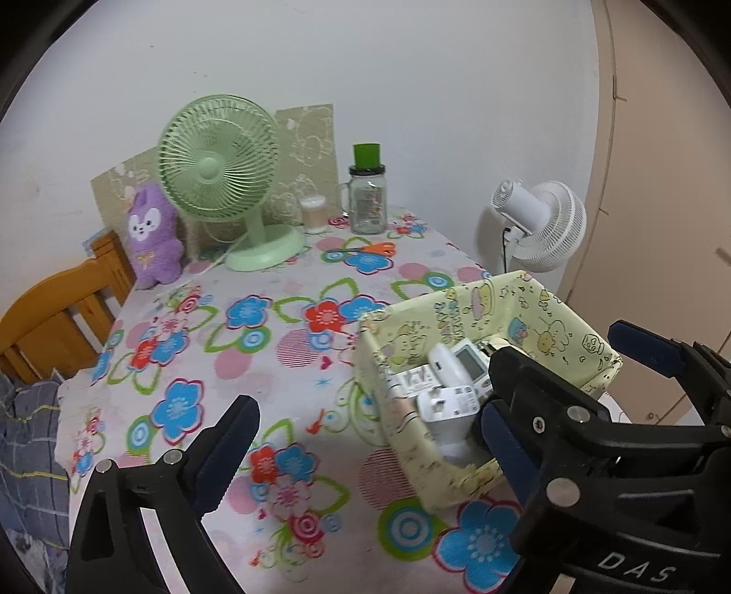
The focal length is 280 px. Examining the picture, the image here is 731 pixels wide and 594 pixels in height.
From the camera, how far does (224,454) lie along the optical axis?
79 millimetres

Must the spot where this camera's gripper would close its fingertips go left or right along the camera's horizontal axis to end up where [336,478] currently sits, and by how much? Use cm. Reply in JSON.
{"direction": "left", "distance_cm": 2.8}

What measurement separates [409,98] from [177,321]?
67.9 centimetres

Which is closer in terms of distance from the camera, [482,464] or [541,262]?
[482,464]

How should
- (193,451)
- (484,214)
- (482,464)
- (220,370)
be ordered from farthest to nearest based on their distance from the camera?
1. (484,214)
2. (220,370)
3. (482,464)
4. (193,451)

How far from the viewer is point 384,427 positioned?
8.82 inches

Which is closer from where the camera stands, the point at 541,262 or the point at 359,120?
the point at 359,120

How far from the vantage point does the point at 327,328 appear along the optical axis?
0.358m

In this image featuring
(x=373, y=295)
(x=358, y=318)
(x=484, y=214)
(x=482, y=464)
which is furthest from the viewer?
(x=484, y=214)

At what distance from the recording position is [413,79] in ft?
1.563

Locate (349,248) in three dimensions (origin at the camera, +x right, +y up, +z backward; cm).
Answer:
(-3.6, 13.4, -51.8)

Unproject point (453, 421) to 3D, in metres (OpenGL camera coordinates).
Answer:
(0.064, -0.076, -0.193)

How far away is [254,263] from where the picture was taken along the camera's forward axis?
48.0 centimetres

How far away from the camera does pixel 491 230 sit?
2.773 feet

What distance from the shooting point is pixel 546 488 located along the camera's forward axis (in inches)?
1.60

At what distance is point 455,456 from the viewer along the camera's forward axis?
0.699 feet

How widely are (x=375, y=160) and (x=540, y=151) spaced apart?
0.666 metres

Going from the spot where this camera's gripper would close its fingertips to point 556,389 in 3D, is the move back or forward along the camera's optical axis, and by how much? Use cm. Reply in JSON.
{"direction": "back", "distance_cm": 6.3}

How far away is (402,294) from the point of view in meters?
0.405

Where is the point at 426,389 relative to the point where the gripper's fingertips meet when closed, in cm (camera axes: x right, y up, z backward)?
(4.8, -2.3, -9.2)

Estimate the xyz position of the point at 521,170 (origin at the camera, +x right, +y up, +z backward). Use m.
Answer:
(0.499, 0.486, -0.724)

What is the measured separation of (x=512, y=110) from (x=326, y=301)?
78.7 cm

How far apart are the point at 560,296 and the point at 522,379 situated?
55.25 inches

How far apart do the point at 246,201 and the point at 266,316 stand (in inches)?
7.31

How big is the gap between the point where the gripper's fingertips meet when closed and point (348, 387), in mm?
165

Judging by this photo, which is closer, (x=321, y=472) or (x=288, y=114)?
(x=321, y=472)

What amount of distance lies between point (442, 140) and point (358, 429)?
2.284 ft
